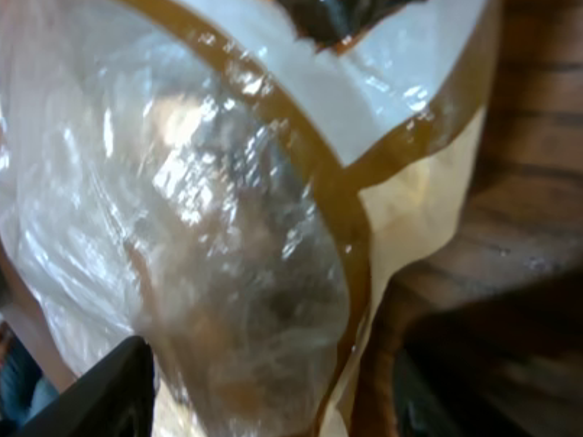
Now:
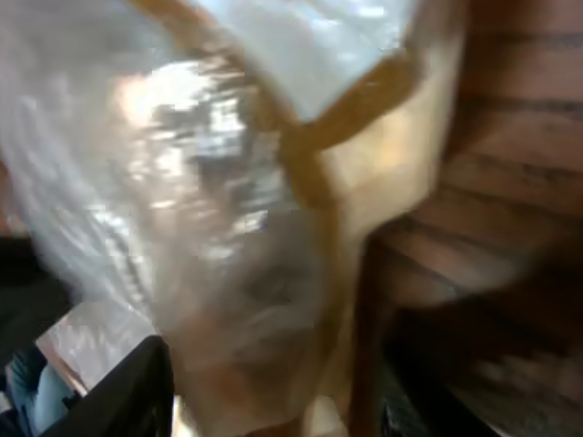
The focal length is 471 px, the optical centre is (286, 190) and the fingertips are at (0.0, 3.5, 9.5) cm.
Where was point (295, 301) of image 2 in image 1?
[318, 324]
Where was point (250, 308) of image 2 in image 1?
[272, 328]
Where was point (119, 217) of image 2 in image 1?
[141, 245]
